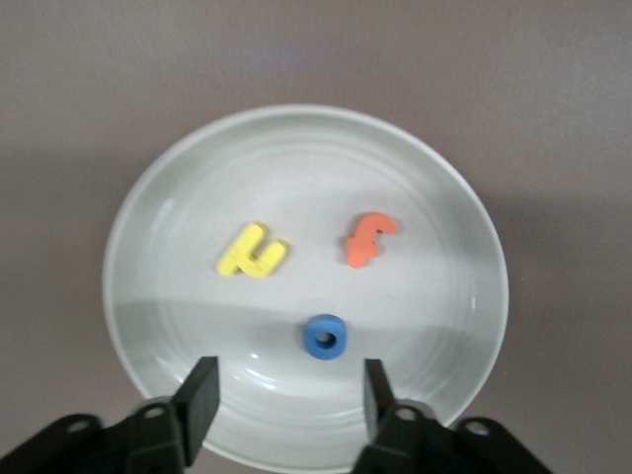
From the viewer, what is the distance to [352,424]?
0.731 ft

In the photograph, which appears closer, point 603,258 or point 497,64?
point 497,64

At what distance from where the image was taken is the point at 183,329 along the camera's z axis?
0.212 m

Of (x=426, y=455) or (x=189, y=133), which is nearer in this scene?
(x=426, y=455)

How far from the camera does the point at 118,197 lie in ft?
0.663

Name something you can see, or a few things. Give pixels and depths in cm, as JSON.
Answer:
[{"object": "plate", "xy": [159, 212], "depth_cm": 18.7}]

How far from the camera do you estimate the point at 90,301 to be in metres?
0.220

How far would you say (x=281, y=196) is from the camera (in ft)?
0.630

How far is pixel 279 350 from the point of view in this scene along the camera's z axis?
0.218 m

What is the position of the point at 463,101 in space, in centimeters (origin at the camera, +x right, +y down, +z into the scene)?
(6.9, -6.6, 18.1)

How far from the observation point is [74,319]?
22.4 centimetres

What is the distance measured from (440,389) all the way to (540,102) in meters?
0.154

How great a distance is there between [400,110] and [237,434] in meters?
0.199

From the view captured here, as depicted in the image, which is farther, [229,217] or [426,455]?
[229,217]

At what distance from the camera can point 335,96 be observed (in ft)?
0.602

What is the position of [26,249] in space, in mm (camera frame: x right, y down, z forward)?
(-164, 6, 213)

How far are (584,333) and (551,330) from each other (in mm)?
18

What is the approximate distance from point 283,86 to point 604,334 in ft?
0.717
